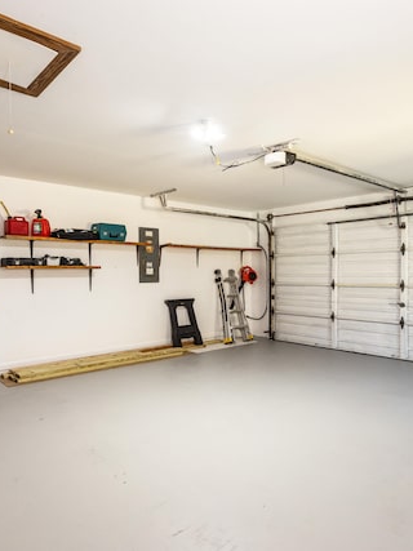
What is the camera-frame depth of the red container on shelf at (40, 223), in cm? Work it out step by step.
Edges: (39, 209), (39, 237)
True size across the view ≈ 37.1 cm
Size in the image = 237 - 209 = 28 px
Focal length ≈ 380 px
Depth = focal length * true size / size in the image = 380 * 37.1 / 28 = 503.5 cm
